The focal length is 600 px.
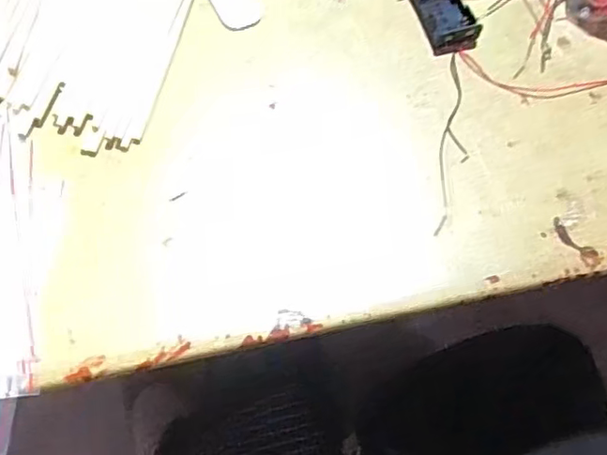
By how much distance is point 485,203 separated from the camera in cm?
36.8

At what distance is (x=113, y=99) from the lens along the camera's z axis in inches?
14.69

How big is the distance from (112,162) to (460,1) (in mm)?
263

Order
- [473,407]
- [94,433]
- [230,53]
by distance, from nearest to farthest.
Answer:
[230,53], [473,407], [94,433]

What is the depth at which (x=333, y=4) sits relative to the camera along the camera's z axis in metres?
0.425

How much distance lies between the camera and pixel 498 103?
400mm

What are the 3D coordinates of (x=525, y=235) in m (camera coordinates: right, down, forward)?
(0.131, 0.005, 0.363)

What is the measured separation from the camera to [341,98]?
1.278ft

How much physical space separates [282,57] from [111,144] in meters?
0.128

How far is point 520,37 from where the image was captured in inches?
16.93

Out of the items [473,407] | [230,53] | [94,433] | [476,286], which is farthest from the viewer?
[94,433]

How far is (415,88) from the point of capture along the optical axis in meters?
0.396

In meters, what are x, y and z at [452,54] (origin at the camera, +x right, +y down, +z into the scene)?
(0.099, -0.116, 0.411)

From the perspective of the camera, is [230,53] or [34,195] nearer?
[34,195]

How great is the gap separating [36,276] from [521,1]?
37.5 centimetres

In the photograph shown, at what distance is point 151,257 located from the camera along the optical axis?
335 millimetres

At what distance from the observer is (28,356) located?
300mm

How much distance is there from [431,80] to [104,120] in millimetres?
212

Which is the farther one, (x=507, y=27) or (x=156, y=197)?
(x=507, y=27)

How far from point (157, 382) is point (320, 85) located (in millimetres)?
726

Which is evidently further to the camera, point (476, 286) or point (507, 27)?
point (507, 27)

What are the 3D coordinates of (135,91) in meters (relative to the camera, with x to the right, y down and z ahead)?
(-0.108, -0.087, 0.378)

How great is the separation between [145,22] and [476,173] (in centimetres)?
23.9
